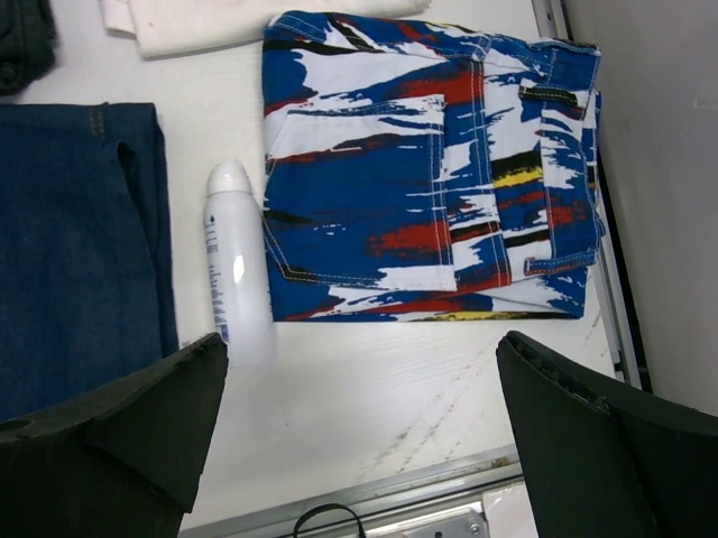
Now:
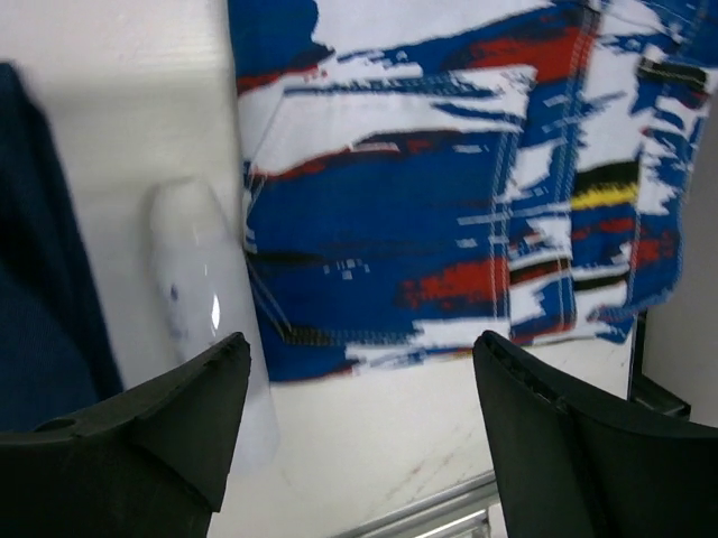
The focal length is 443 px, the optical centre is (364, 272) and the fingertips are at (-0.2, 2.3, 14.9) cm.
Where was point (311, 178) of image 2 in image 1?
[306, 167]
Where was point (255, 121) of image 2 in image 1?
[271, 130]
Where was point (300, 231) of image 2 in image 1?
[297, 200]
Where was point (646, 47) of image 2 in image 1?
[521, 80]
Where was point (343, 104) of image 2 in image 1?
[325, 123]
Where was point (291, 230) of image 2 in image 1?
[291, 198]
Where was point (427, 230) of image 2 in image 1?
[385, 201]
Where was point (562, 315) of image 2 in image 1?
[497, 263]
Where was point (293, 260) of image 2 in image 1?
[293, 221]
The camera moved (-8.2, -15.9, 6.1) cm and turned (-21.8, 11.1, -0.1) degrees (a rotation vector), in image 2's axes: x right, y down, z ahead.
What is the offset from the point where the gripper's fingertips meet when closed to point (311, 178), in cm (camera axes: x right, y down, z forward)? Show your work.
Match in image 1: (306, 167)
Lens distortion: small
With the camera's turn undone = (306, 167) rotated by (21.8, -11.1, 0.1) degrees = (194, -53)
Shift in y = -53 - 178 = -231 px
Pixels from centre = -53 - 272 = -325 px
Depth = (focal length * move down - pixels from centre * move ahead) / shift = (443 * (-15.9) - (-325) * 6.1) / (-231) = (-7043.7 - (-1982.5)) / (-231) = -5061.2 / (-231) = 21.9 cm
Right of the camera = (x - centre x) * depth / focal length = (311 - 364) * 21.9 / 443 = -2.6 cm
Down from the camera = (y - centre y) * depth / focal length = (178 - 272) * 21.9 / 443 = -4.6 cm
Offset = (right, down, depth) - fingertips = (-2.6, -4.6, 21.9) - (-0.2, 2.3, 14.9) = (-2.4, -6.9, 7.0) cm
Would the fingertips close on that exact spot? no
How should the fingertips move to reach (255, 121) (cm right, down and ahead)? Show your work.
Match in image 1: (271, 130)
Lens distortion: small
With the camera's turn undone = (271, 130) rotated by (21.8, -11.1, 0.1) degrees = (139, -116)
Shift in y = -116 - 121 = -237 px
Pixels from centre = -116 - 272 = -388 px
Depth = (focal length * move down - pixels from centre * move ahead) / shift = (443 * (-15.9) - (-388) * 6.1) / (-237) = (-7043.7 - (-2366.8)) / (-237) = -4676.9 / (-237) = 19.7 cm
Right of the camera = (x - centre x) * depth / focal length = (255 - 364) * 19.7 / 443 = -4.8 cm
Down from the camera = (y - centre y) * depth / focal length = (121 - 272) * 19.7 / 443 = -6.7 cm
Offset = (right, down, depth) - fingertips = (-4.8, -6.7, 19.7) - (-0.2, 2.3, 14.9) = (-4.6, -9.0, 4.8) cm
Would the fingertips close on that exact spot? no
